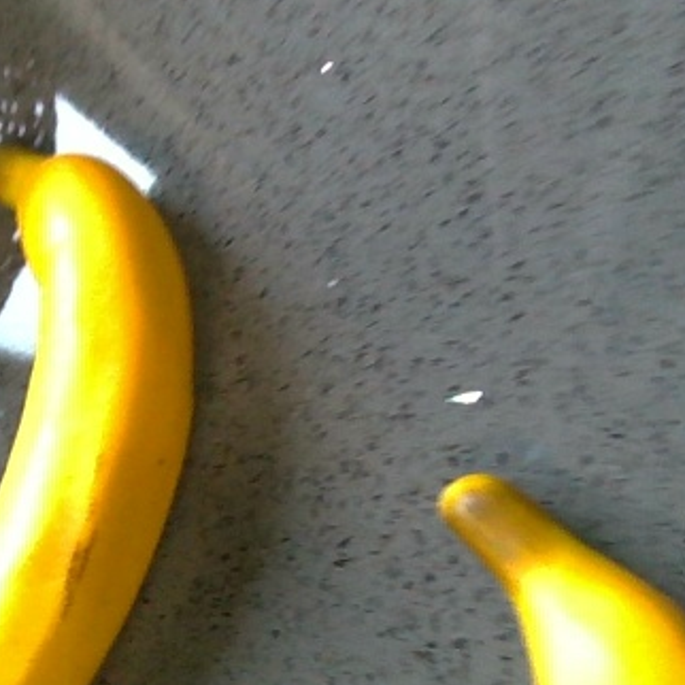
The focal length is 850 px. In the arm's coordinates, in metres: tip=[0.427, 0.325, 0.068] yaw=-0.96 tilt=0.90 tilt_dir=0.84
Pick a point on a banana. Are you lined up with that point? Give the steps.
Banana: pixel (96, 460)
Spot straight below the gripper: (422, 571)
Gap right in the image ~ -0.069 m
Gap up in the image ~ 0.022 m
Image right, in the arm's axes = (cos(yaw), sin(yaw)) = (cos(-0.96), sin(-0.96)) = (0.574, -0.819)
Image up, in the arm's axes = (-sin(yaw), cos(yaw)) = (0.819, 0.574)
Move = gap right * image right + gap up * image up = -0.069 * (0.574, -0.819) + 0.022 * (0.819, 0.574) = (-0.022, 0.069) m
New position = tip + move = (0.427, 0.325) + (-0.022, 0.069) = (0.405, 0.394) m
Distance to move = sqrt((-0.022)**2 + 0.069**2) = 0.072 m
Lined up (within 0.02 m)? 0.072 >= 0.02, so no
